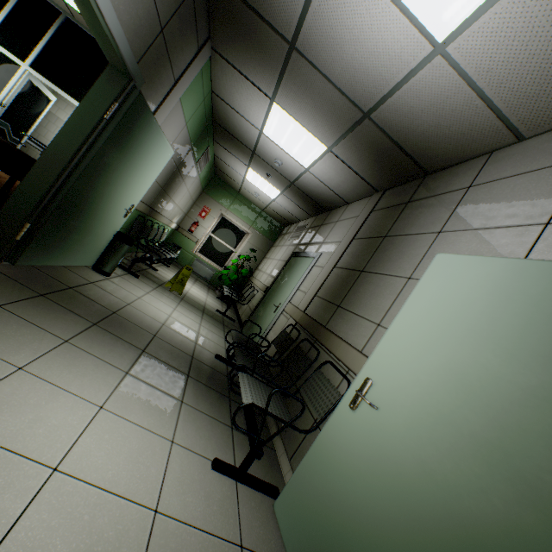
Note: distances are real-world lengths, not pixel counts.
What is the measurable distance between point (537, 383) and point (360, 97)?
279 centimetres

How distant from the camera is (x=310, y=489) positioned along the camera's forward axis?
65.1 inches

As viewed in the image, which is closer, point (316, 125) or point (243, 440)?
point (243, 440)

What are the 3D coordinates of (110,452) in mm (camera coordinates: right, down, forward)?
(-882, 942, 1474)

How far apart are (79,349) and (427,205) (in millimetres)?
3386

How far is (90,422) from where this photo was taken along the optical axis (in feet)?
5.15

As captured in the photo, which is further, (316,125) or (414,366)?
(316,125)

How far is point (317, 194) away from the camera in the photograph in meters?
5.57

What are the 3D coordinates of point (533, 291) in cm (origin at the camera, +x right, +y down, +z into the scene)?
(120, 7, 129)

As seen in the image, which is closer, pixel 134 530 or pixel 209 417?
pixel 134 530

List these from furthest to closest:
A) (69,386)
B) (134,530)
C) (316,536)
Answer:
(69,386)
(316,536)
(134,530)

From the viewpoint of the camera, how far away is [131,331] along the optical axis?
2904 mm

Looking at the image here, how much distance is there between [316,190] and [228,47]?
2.73 metres

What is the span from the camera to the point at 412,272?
2.40m

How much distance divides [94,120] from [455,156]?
3.44 m

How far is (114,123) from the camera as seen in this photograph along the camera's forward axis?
263cm

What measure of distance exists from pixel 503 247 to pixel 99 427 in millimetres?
2692

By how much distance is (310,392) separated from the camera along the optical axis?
2.39 meters

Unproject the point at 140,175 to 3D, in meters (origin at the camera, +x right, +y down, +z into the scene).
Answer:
(-1.77, -1.31, 3.59)

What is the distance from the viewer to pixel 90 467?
133 centimetres

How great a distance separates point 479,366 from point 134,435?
1.93 m

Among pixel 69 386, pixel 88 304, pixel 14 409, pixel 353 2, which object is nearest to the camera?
pixel 14 409

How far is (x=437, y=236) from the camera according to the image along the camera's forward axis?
7.88 ft
